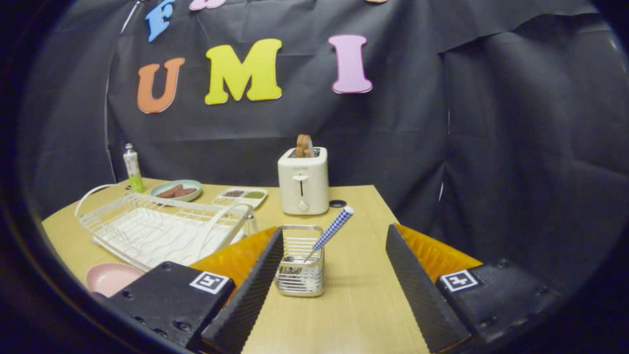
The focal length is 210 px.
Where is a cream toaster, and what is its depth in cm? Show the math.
Position in the image: (301, 170)
Opposite edges: (279, 182), (327, 180)
Size in the image = √((327 − 279)² + (182 − 180)²) = 48 px
Physical size ≈ 11.9 cm
Depth = focal length × physical size / size in the image = 210 × 11.9 / 48 = 52.1 cm
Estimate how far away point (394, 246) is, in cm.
12.4
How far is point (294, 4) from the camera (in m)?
0.723
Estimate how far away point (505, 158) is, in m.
0.500
